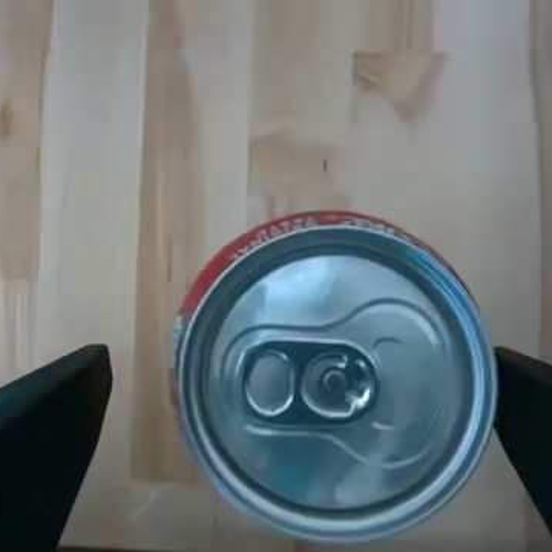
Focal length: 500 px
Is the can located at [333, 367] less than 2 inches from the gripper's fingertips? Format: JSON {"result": true}
